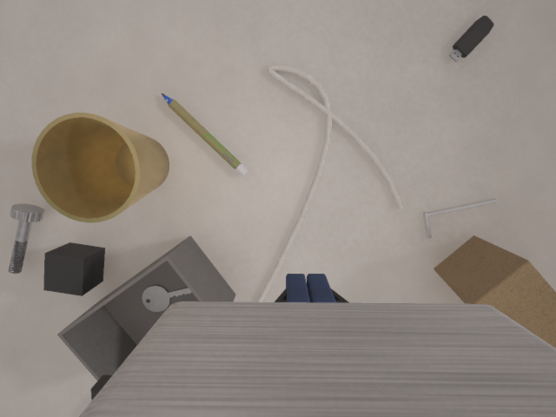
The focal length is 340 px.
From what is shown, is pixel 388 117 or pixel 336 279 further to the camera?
pixel 336 279

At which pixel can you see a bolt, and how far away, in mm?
(23, 232), 301 mm

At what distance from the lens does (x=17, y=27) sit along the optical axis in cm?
28.7

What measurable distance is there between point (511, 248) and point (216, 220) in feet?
0.881

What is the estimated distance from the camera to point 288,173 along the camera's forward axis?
30.1cm

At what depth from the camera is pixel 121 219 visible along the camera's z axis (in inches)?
12.31

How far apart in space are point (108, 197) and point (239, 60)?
15.6 centimetres

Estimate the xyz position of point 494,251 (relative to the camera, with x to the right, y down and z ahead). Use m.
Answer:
(0.172, 0.034, 0.268)

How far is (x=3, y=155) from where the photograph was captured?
1.004 feet

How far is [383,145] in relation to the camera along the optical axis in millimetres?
294

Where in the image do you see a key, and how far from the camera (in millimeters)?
[160,297], 317 millimeters

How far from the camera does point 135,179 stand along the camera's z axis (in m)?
0.219

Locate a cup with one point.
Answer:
[95,166]

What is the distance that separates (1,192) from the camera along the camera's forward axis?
1.023 ft

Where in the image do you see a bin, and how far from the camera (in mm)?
(130, 314), 325 mm

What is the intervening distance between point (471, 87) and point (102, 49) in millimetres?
313

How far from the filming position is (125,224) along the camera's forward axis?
0.313 m

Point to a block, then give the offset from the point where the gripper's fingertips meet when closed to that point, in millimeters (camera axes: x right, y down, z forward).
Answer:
(74, 268), offset (-184, 15, 141)

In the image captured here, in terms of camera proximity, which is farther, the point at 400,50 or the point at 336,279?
the point at 336,279

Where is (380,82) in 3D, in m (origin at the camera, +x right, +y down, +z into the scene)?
(0.086, -0.106, 0.286)

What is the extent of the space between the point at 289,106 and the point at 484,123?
167 mm

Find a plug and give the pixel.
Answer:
(472,38)
